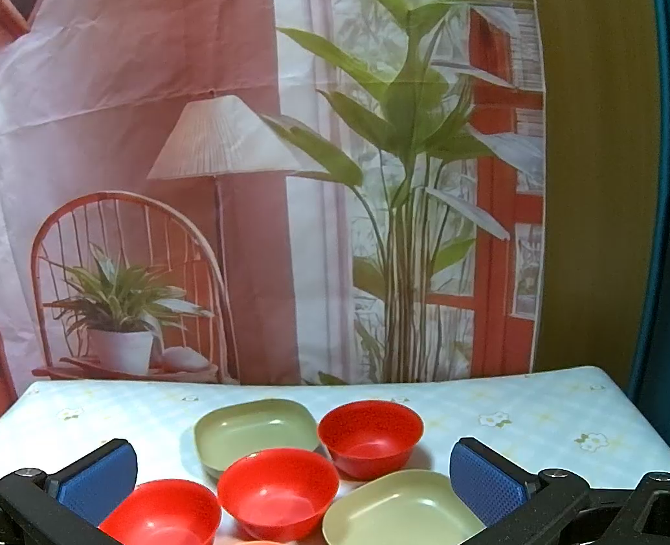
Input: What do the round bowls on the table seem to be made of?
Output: They look like they are made of shiny plastic or melamine.
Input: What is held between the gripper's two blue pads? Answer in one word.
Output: Nothing
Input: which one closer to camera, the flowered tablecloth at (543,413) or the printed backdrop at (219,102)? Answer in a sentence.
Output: I'd say the flowered tablecloth.
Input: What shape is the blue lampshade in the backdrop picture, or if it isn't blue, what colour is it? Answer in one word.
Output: White
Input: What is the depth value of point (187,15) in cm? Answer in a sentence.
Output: That's 67.0cm.
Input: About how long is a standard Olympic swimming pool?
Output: An Olympic swimming pool is 50 metres long.
